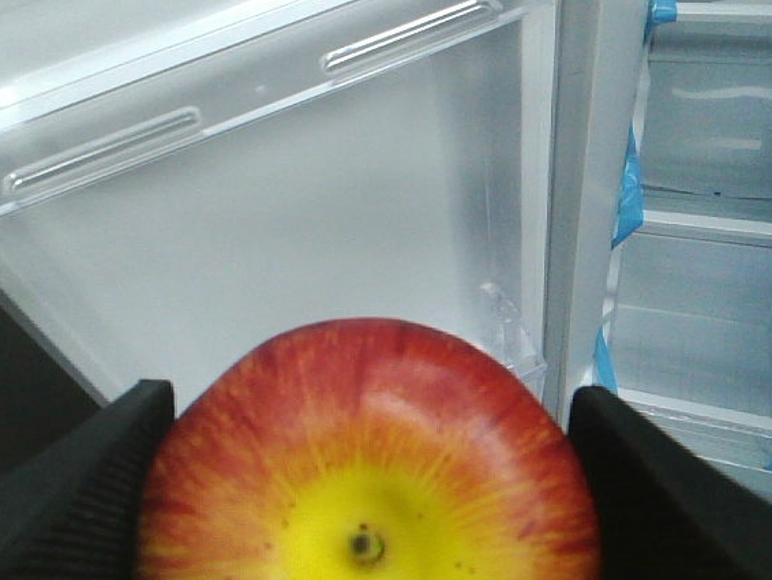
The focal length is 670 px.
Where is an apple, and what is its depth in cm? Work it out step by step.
Pixel: (367, 468)
Endpoints: (153, 465), (579, 465)
Size in the image = 579 - 153 = 426 px
Physical size ≈ 6.2 cm
Distance = focal length × physical size / size in the image = 670 × 6.2 / 426 = 9.8 cm
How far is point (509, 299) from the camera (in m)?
0.54
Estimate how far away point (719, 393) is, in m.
1.13
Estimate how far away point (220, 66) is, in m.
0.30
